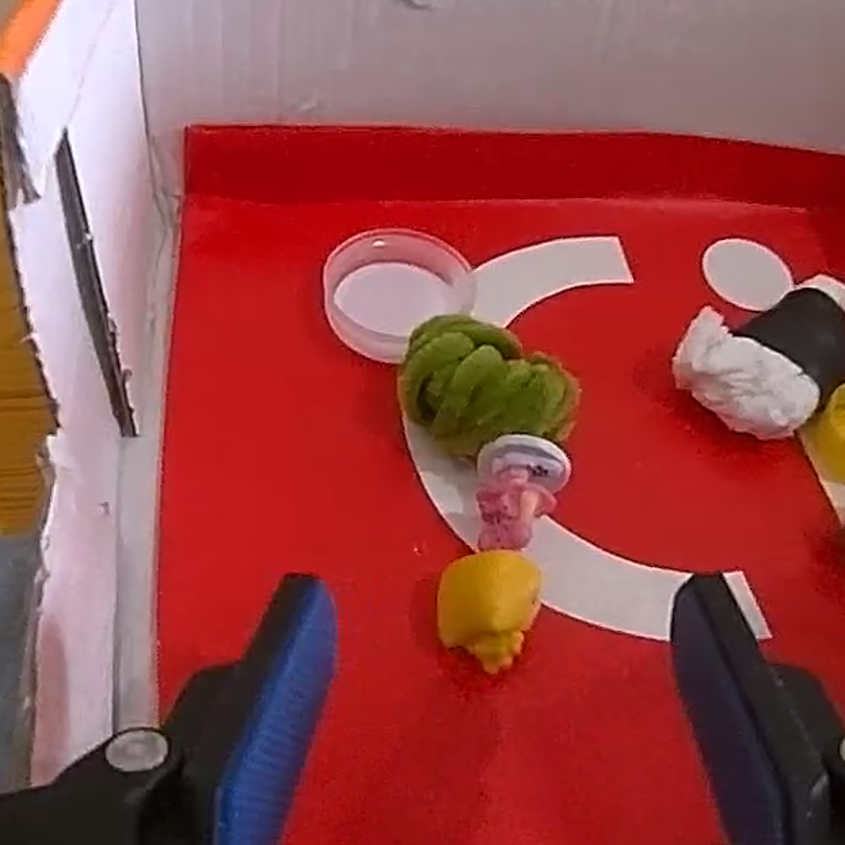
**Question:** In this picture, how far from the camera is the black-and-white plush roll @ (768, 375)?
[a] 838 mm
[b] 212 mm
[c] 422 mm
**Answer:** [b] 212 mm

**Question:** Tell me the width of the green woolly toy @ (467, 380) in the real world.
[a] 21 mm
[b] 41 mm
**Answer:** [b] 41 mm

